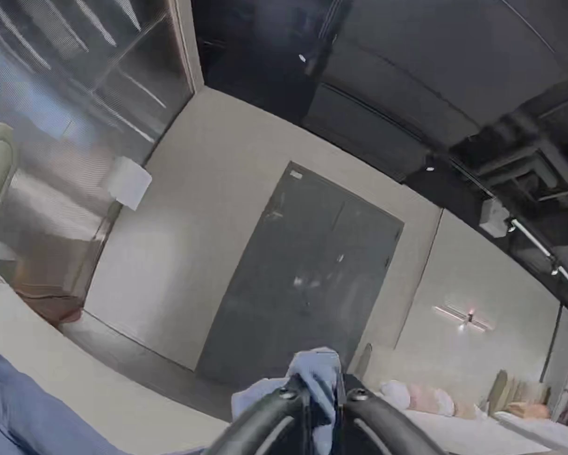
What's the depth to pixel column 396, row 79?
5.6 ft
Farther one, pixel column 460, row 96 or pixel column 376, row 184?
pixel column 376, row 184
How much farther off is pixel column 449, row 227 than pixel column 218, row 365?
1.9 ft
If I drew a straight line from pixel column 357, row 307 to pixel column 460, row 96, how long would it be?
7.1 ft
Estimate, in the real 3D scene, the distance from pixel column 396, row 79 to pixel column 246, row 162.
5.4 ft
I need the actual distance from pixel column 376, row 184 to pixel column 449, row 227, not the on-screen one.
3.6 ft
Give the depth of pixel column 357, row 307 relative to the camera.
8.4 ft
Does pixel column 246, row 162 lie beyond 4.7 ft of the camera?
yes
